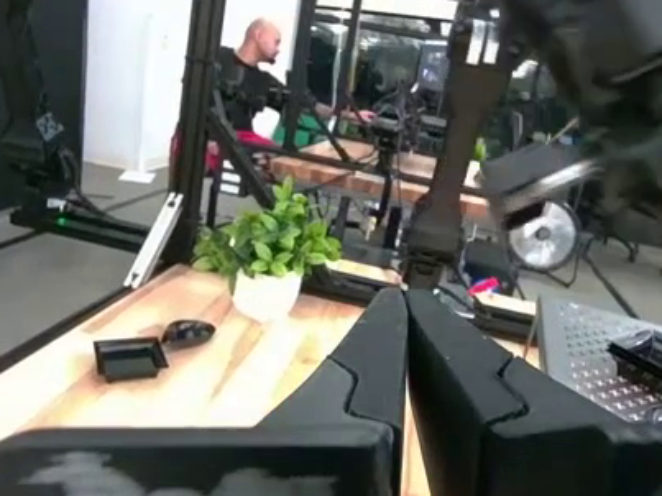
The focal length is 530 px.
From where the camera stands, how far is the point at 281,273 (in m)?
0.641

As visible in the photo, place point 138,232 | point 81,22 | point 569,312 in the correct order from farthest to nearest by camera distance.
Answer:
1. point 81,22
2. point 138,232
3. point 569,312

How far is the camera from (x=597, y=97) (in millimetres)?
250

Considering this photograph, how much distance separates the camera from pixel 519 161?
25.1 cm

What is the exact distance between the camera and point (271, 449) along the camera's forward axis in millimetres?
35

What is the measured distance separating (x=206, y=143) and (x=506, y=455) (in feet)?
2.516

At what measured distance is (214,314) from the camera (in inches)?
26.80

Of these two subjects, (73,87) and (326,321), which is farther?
(73,87)

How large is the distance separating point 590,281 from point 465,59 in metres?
3.516

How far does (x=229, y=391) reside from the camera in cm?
53.1

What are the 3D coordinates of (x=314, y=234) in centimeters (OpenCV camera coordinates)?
(-1.9, -1.8, 66.3)

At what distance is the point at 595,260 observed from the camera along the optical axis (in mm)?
4173

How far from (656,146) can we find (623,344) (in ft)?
0.582

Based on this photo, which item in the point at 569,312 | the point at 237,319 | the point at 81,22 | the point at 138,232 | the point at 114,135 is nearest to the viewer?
the point at 569,312

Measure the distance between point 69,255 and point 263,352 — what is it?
106.96 inches

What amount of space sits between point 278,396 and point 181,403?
0.092m

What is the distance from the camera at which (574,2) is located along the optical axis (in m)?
0.258

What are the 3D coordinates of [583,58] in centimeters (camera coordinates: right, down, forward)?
(12.4, -9.3, 25.1)

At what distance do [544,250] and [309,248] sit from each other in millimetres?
3064

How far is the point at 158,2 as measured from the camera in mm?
3843

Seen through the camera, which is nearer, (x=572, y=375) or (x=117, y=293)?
(x=572, y=375)

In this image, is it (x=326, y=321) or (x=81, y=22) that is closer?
(x=326, y=321)

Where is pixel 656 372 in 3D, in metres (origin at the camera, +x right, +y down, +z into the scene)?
(0.210, 0.080, 0.332)
